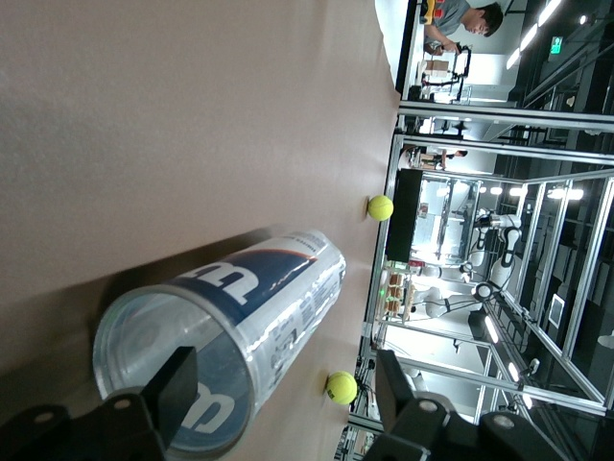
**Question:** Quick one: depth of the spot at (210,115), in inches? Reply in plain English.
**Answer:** Looks like 8.4 in.

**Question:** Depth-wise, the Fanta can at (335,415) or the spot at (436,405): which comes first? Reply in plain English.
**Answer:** I can't answer that: there isn't a Fanta can in the photo.

